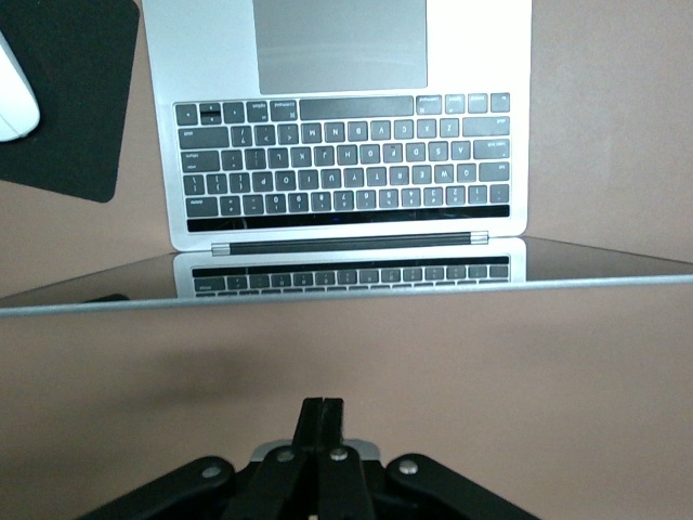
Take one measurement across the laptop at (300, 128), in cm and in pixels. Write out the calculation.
Real size ≈ 30.3 cm
Endpoints: (158, 128), (527, 128)
Size in the image = 527 - 158 = 369 px
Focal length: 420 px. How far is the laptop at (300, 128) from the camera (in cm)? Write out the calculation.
Depth = focal length * real size / size in the image = 420 * 30.3 / 369 = 34.5 cm
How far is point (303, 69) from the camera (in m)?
0.333
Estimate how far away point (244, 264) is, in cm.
34.3
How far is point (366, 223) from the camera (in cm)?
35.5
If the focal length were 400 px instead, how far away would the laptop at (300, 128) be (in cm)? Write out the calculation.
Depth = focal length * real size / size in the image = 400 * 30.3 / 369 = 32.8 cm
